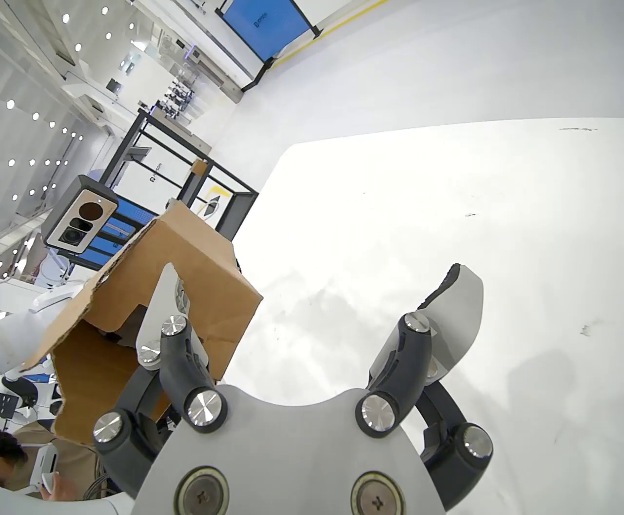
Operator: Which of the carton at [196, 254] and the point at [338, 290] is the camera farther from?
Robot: point at [338, 290]
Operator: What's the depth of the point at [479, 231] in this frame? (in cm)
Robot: 26.6
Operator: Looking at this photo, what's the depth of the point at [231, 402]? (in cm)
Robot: 6.3
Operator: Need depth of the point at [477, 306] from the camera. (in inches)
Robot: 3.2
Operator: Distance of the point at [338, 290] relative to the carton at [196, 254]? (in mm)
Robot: 284
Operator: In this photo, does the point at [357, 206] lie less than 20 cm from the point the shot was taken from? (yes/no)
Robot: No.
